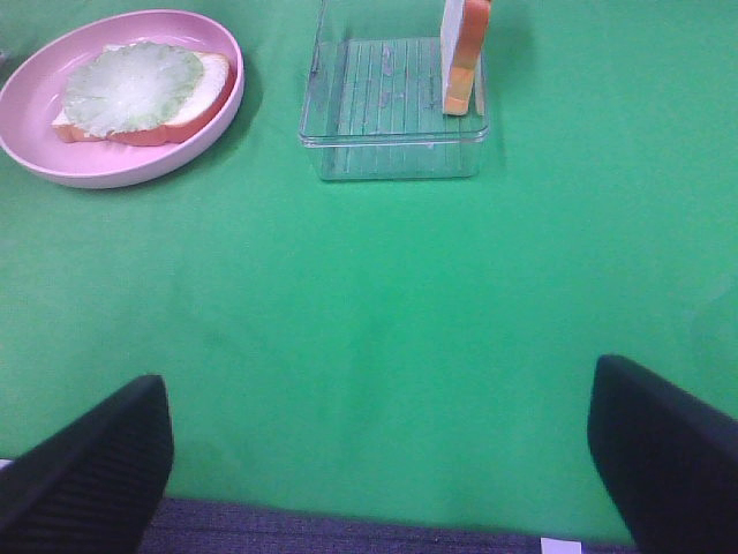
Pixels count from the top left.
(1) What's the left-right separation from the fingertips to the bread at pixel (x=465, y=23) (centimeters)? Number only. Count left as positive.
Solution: -7.1
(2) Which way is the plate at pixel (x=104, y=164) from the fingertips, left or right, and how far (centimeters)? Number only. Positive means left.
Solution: 20.1
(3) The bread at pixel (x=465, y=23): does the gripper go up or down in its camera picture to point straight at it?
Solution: up
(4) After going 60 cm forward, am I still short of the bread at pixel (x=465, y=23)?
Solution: No.
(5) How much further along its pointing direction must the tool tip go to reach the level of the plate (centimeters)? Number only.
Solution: 35.7
